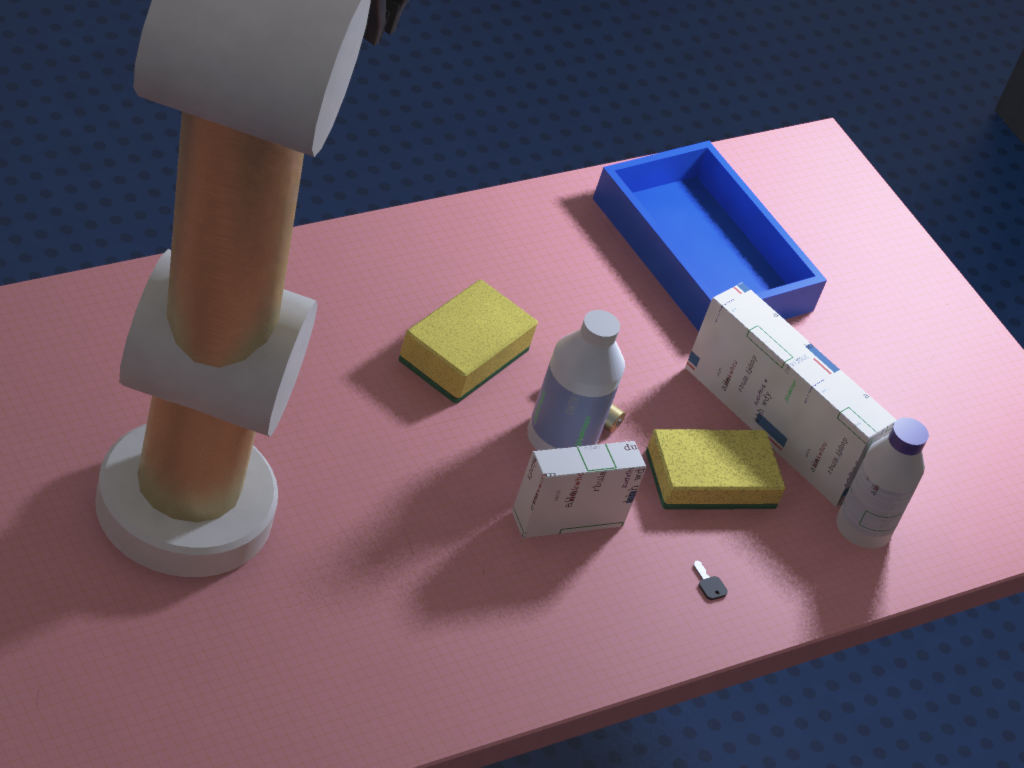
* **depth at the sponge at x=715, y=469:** 2.18 m
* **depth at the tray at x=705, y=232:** 2.42 m
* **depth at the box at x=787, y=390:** 2.21 m
